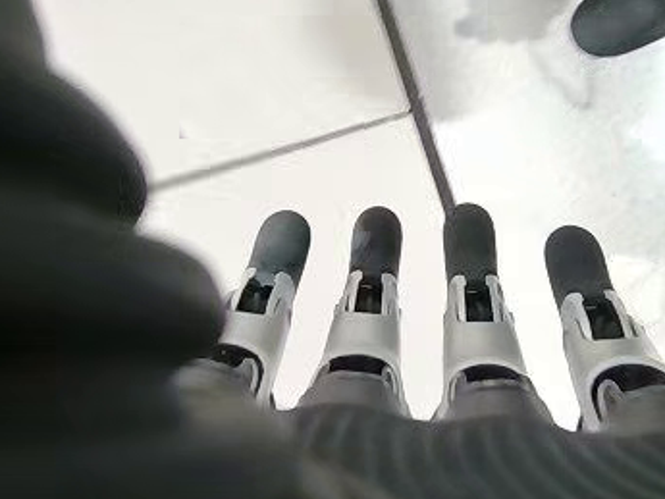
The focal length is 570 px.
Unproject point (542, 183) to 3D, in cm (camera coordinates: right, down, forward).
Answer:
(21.3, -6.7, 56.3)

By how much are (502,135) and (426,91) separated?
9.1cm

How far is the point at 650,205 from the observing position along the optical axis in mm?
526

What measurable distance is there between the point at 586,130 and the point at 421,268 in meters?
0.220

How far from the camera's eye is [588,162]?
540 mm

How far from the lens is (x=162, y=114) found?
30.6cm

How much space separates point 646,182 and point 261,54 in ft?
1.247

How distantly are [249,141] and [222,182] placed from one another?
3.8cm

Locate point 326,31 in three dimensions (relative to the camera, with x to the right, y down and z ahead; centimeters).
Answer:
(-0.4, -17.0, 44.1)

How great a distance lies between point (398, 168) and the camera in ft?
1.603

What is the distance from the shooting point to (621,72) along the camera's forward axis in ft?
1.657

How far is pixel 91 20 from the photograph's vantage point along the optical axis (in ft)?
0.930

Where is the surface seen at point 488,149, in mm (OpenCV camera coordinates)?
(161, -105, 578)

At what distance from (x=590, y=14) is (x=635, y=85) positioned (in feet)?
0.259

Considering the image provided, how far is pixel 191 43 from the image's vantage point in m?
0.331

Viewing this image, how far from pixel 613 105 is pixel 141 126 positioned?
1.407 feet

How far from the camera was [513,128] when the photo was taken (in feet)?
1.843

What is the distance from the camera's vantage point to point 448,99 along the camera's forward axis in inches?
22.93
